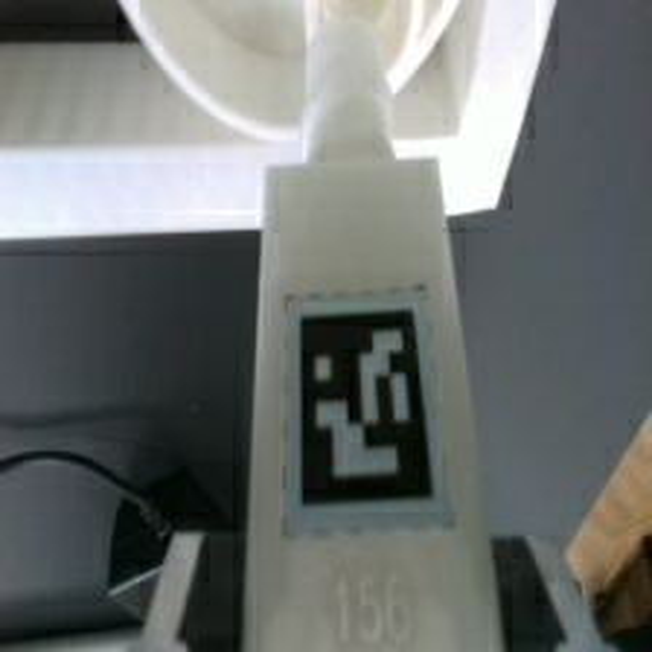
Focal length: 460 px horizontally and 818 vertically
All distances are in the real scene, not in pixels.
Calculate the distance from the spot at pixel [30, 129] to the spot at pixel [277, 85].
72 millimetres
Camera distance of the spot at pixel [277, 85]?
The depth is 144 millimetres.
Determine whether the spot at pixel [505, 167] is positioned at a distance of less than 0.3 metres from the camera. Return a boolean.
True
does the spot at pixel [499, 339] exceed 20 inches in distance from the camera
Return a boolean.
False
